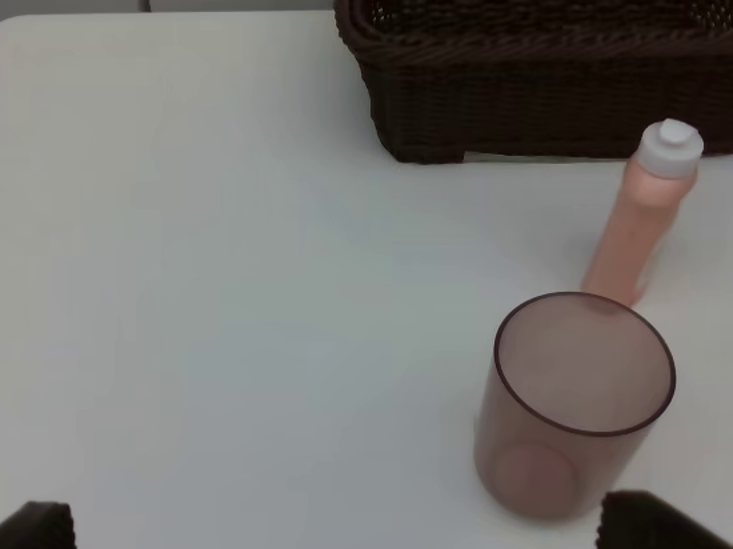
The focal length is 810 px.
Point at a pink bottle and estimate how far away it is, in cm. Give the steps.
Position in the image: (645, 212)
Endpoints: (616, 198), (672, 224)
Size in the image = √((672 − 616)² + (224 − 198)²) = 62 px
Actual size ≈ 3.0 cm
Distance from the camera = focal length × actual size / size in the image = 810 × 3.0 / 62 = 39.2 cm
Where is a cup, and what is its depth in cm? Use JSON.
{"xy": [575, 401], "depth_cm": 38.7}
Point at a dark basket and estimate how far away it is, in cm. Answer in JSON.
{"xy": [535, 81], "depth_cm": 48.2}
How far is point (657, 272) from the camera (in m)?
0.480
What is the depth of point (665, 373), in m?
0.325
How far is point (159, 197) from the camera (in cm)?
53.8
